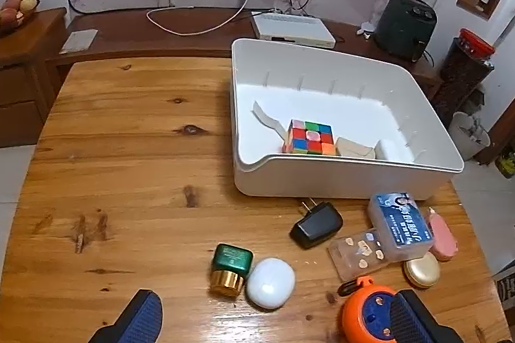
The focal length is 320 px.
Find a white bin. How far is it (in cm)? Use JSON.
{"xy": [351, 178], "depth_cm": 36.8}
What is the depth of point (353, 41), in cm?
130.0
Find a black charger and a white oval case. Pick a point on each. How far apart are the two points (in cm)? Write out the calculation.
Black charger: at (315, 225), depth ~ 35.7 cm
White oval case: at (270, 283), depth ~ 31.1 cm
Offset in the image plane ~ 7.3 cm
Depth offset = 35.7 - 31.1 = 4.6 cm
Distance = sqrt(offset in the image plane**2 + depth offset**2) = sqrt(7.3**2 + 4.6**2) = 8.6 cm
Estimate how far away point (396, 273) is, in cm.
37.1
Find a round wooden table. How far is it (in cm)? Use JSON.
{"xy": [146, 182], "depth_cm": 36.7}
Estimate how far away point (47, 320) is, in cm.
25.4
